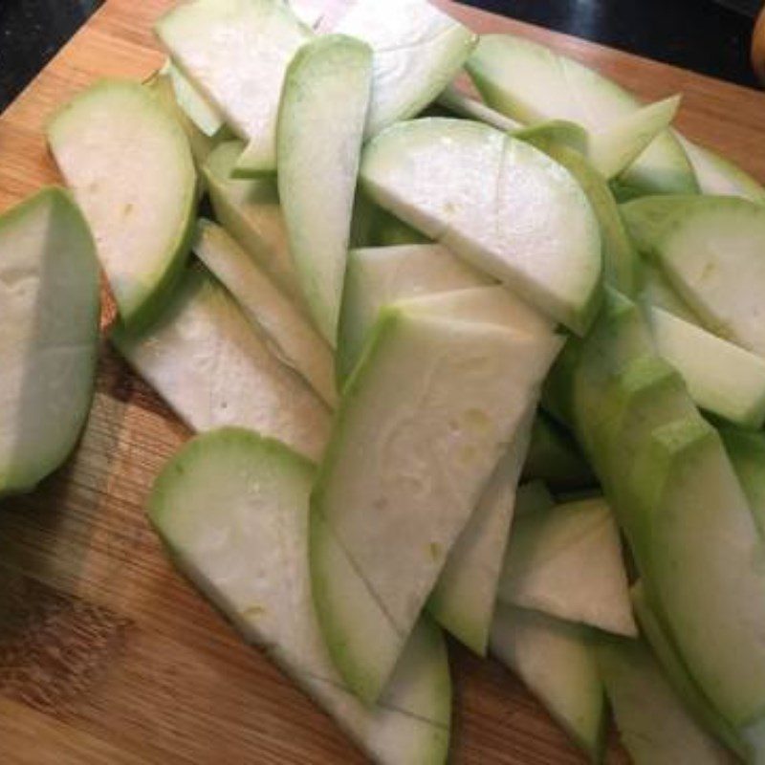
The maximum extent of the wedge with green rind seen at [412, 471] is roughly 8 centimetres.
The wedge with green rind seen at [412, 471] is at a depth of 35 centimetres.
Measured across, the wedge with green rind seen at [412, 471] comes to 3 centimetres.
